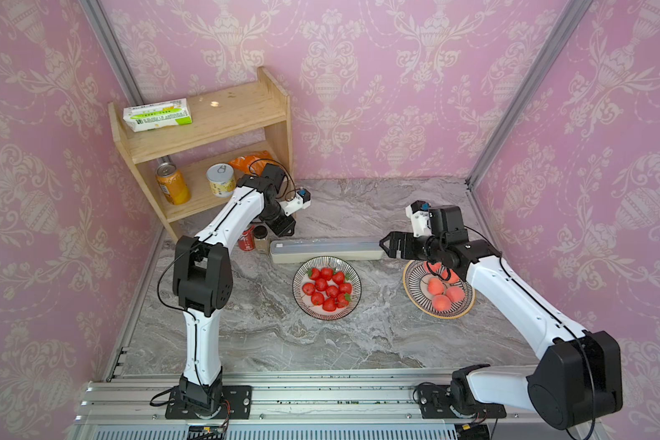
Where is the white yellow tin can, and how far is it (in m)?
(220, 177), 0.864 m
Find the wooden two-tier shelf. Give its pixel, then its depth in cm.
(191, 156), 117.0 cm
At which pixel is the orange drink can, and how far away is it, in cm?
(172, 182), 80.1 cm
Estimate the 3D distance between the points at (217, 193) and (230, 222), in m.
0.316
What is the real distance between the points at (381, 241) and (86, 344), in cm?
79.9
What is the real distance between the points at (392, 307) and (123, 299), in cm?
80.7
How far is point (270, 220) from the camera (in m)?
0.812
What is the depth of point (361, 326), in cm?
87.2
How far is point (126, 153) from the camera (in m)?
0.664
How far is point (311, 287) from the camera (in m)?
0.906
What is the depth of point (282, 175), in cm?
81.4
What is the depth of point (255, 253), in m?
1.022
